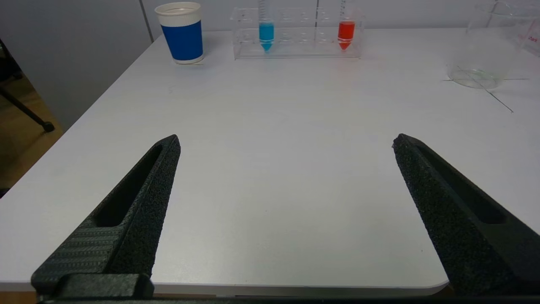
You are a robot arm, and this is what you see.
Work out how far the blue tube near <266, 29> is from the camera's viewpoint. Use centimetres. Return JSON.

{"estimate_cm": 50}

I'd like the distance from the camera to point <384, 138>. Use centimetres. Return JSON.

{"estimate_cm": 33}

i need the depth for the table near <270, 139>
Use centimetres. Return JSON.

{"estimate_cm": 34}

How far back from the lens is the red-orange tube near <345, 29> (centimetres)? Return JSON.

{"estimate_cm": 48}

